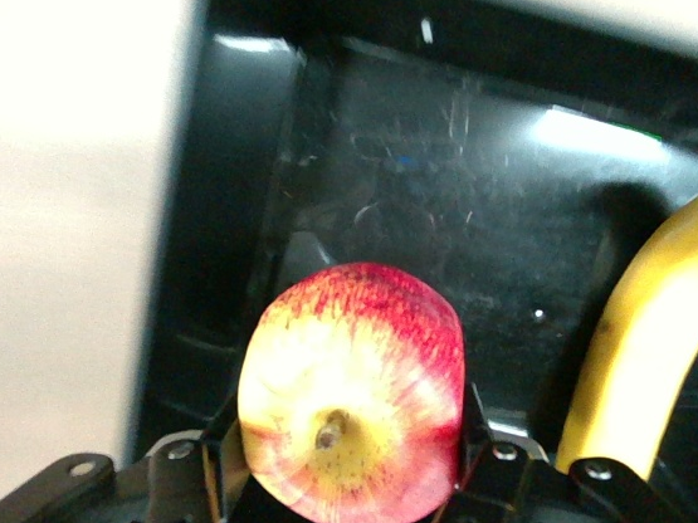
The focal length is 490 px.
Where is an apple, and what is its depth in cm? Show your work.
Location: (350, 392)
Edge pixels: (239, 388), (461, 404)
Size in the image = √((461 − 239)² + (404 − 388)²) = 223 px
Physical size ≈ 6.1 cm
Depth = focal length × physical size ÷ size in the image = 490 × 6.1 ÷ 223 = 13.4 cm
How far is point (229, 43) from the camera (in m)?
0.167
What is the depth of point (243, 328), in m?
0.264
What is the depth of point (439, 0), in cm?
15.3
